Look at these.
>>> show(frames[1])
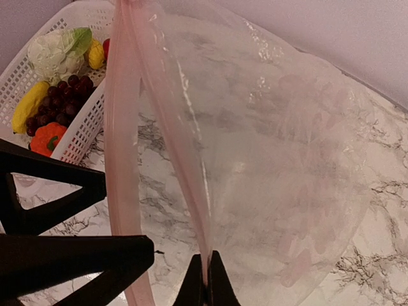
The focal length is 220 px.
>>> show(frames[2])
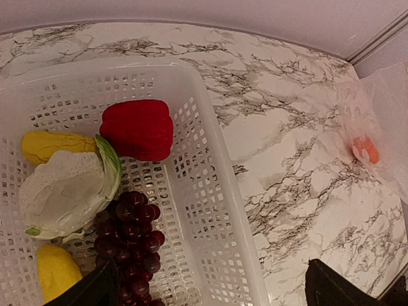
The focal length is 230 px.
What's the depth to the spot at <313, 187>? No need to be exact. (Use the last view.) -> 396 millimeters
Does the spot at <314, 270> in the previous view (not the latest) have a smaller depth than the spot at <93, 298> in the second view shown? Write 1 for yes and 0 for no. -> 0
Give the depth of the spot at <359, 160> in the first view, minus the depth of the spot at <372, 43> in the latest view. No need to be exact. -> -242 millimeters
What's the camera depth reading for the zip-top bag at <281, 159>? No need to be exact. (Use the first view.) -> 329 millimeters
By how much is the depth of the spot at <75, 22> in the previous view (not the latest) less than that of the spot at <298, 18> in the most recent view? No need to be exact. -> 103 millimeters
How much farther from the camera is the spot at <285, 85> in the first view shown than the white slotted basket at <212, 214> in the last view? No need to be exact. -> 132 millimeters
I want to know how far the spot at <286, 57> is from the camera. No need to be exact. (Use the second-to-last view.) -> 399 millimeters
